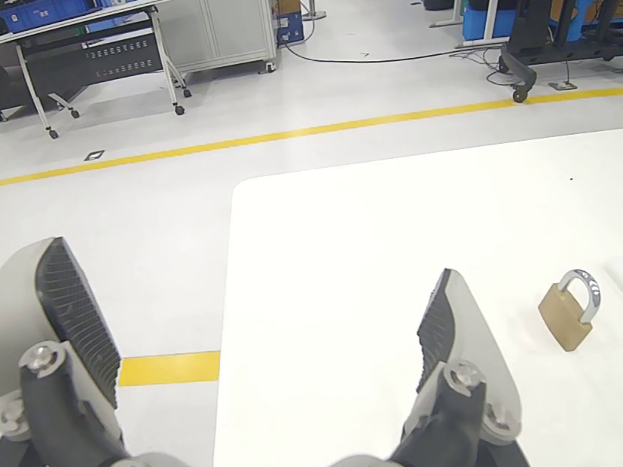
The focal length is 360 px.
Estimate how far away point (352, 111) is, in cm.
211.1
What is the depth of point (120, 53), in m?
2.446
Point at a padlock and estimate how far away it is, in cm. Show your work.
Pixel: (569, 309)
Endpoints: (549, 330), (598, 286)
Apparent span = √((598 − 549)² + (330 − 286)²) = 66 px
True span ≈ 5.1 cm
Distance from the camera = focal length × true span ÷ apparent span = 360 × 5.1 ÷ 66 = 27.8 cm
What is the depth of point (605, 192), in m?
0.380
